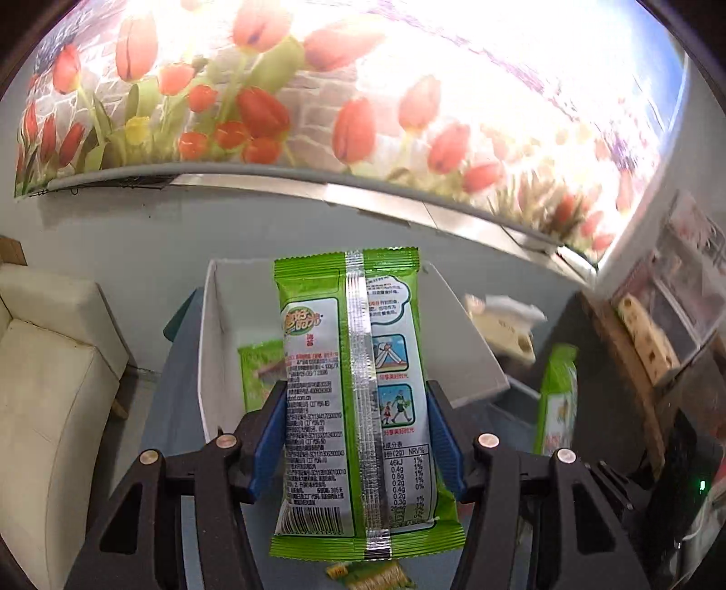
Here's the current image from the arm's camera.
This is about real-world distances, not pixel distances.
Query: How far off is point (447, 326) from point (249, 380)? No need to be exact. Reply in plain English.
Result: The distance is about 10 inches.
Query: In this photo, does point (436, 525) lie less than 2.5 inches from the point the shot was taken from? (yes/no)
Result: No
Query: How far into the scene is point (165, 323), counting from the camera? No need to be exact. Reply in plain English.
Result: Its depth is about 23 inches.
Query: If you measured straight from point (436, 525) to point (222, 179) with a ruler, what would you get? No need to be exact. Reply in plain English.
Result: About 20 inches, straight-line.
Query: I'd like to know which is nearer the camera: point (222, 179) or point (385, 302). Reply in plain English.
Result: Going with point (385, 302).
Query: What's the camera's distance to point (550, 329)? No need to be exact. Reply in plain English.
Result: Estimated at 27 inches.
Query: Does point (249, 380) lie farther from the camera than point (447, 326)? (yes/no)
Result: No
